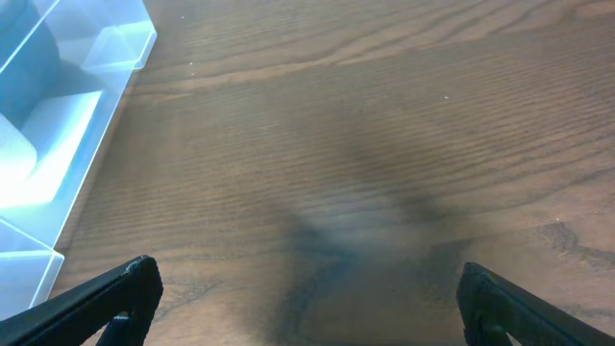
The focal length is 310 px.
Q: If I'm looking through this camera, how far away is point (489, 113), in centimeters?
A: 23.6 centimetres
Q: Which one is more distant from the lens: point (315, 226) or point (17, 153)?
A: point (17, 153)
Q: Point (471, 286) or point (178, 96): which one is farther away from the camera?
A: point (178, 96)
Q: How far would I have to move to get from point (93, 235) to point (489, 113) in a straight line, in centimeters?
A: 30.9 centimetres
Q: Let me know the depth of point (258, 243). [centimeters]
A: 20.5 centimetres
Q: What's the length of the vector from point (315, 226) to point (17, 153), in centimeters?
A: 25.7 centimetres
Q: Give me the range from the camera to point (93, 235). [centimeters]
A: 22.5 centimetres
